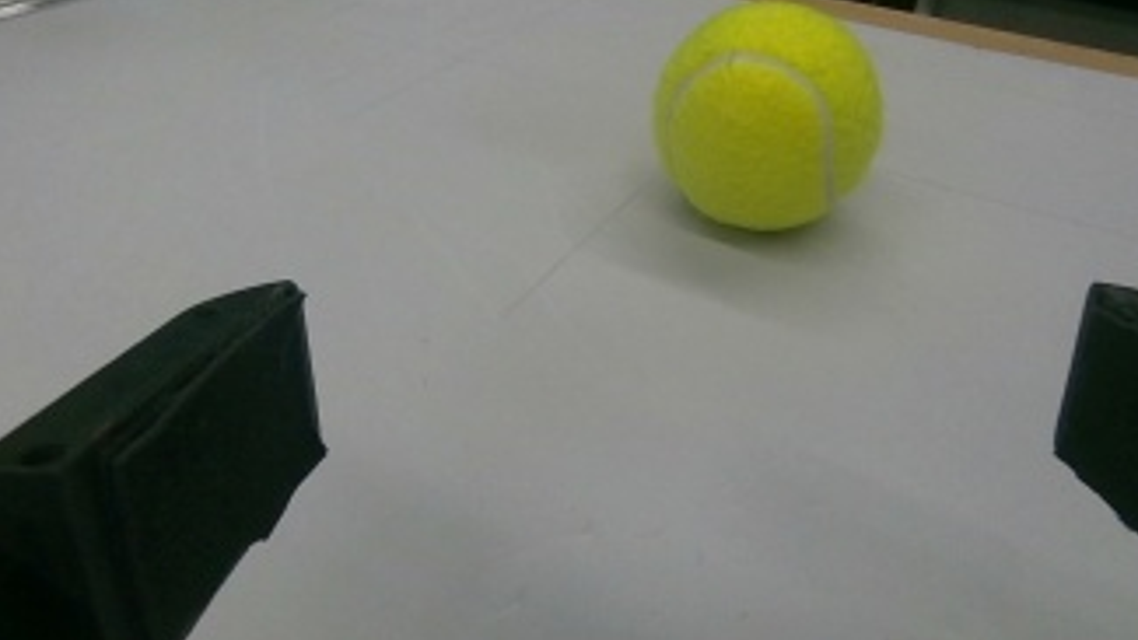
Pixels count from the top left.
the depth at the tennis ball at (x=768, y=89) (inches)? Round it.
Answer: 8 in.
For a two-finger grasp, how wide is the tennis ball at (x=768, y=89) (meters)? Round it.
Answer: 0.06 m.
